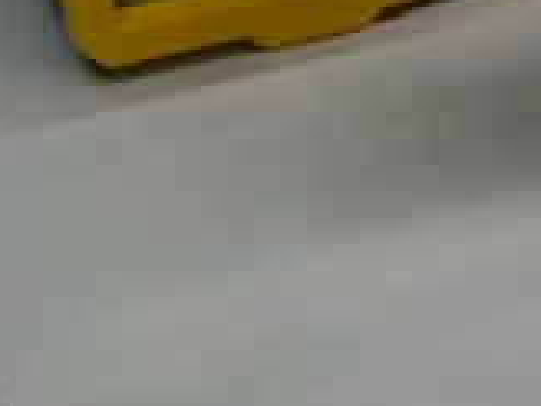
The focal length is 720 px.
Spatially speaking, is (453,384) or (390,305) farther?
(390,305)

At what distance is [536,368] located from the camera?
0.190 m

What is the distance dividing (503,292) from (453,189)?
47 mm

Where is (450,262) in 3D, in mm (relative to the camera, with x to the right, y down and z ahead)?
(55, 18, 219)

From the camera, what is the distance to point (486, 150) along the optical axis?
0.262 metres

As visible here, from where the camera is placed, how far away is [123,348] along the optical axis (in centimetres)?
19.3

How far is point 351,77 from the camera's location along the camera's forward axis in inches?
11.68

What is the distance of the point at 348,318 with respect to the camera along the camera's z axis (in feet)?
0.663

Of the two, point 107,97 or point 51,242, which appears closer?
point 51,242

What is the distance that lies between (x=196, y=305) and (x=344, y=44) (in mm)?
157

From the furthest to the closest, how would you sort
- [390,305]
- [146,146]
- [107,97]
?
[107,97]
[146,146]
[390,305]

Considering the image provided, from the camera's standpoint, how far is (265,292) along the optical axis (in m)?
0.209

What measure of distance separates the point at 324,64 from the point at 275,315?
136 millimetres

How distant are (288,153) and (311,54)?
0.223ft

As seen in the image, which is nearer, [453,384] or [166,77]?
[453,384]

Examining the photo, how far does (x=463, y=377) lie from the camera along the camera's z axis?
18.7cm

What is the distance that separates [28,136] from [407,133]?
5.47 inches

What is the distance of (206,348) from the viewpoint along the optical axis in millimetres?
193

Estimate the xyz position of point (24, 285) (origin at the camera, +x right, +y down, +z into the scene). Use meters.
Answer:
(-0.073, 0.025, 0.210)

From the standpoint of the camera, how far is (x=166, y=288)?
8.26 inches

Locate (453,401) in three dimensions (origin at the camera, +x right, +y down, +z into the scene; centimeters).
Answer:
(4.7, 5.1, 18.2)

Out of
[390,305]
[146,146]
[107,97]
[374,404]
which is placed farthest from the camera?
[107,97]

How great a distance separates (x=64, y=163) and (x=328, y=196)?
0.093 m
